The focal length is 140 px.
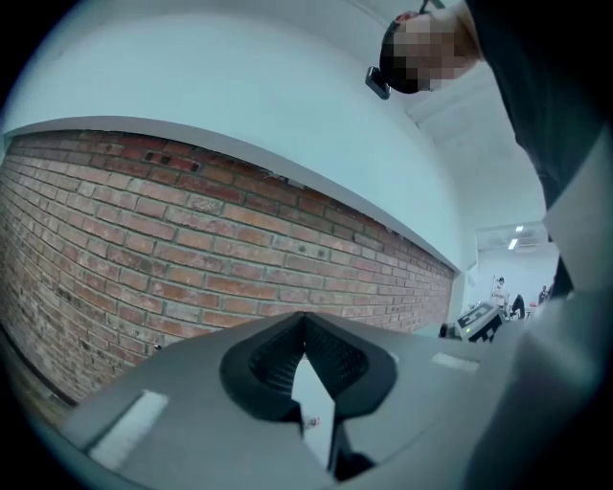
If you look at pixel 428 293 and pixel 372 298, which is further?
pixel 428 293

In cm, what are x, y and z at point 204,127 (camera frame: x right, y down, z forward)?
(-24.8, -28.7, 25.9)

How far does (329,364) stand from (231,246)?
407mm

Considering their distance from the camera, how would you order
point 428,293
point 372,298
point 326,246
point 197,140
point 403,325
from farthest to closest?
point 428,293, point 403,325, point 372,298, point 326,246, point 197,140

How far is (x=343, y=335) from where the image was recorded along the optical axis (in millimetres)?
68

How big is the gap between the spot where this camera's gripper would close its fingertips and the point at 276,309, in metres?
0.392

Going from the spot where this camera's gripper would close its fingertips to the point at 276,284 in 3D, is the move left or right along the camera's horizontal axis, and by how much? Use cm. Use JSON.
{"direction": "left", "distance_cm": 9.9}

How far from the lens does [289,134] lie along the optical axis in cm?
35.7

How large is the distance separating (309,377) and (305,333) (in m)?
0.444

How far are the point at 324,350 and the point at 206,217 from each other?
1.454 ft

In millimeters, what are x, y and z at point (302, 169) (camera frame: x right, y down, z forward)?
(-6, -216, 400)

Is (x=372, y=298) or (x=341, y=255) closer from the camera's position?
(x=341, y=255)

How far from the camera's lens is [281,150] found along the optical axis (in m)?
0.347

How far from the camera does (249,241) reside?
42.8 centimetres

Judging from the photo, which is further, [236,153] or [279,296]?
[279,296]

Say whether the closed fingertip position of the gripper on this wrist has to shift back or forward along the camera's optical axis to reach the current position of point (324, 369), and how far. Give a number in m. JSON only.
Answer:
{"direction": "back", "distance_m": 0.032}

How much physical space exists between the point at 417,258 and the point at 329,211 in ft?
2.874

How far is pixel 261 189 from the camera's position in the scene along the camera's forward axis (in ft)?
1.481

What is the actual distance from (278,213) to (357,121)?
1.770ft

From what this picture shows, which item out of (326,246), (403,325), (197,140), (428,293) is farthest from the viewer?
(428,293)

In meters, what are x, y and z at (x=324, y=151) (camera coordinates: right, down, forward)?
(0.062, -0.286, 0.407)

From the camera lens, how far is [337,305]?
22.17 inches

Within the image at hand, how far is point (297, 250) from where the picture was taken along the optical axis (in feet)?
1.634

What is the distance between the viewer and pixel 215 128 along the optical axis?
0.271 m

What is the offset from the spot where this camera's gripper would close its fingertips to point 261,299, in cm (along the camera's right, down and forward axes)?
(-14.2, 12.5, 32.2)

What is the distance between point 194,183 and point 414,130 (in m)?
1.545

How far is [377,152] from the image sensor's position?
0.537 meters
